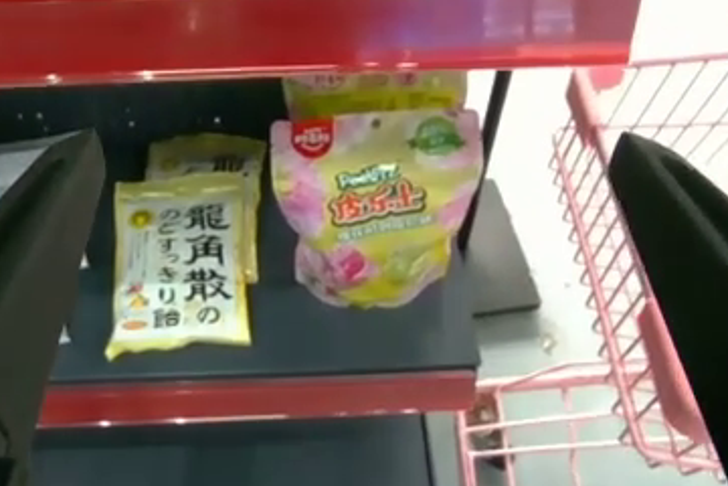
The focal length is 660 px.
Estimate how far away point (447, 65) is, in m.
0.294
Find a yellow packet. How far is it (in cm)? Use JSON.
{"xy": [180, 286], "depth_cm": 63.6}
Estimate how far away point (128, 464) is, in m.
0.923
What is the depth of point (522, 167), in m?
1.370
